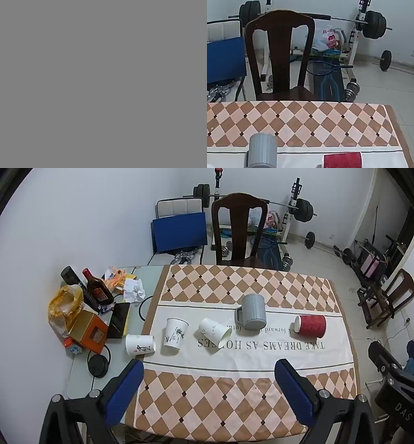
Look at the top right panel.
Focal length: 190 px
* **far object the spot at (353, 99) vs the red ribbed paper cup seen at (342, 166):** The spot at (353, 99).
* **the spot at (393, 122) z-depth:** 0.72 m.
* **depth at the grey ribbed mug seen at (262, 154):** 0.46 m.
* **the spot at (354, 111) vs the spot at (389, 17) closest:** The spot at (354, 111).
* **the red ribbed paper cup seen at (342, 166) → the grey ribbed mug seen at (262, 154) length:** 0.21 m.
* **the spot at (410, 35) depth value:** 2.46 m.
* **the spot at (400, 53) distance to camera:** 2.63 m.
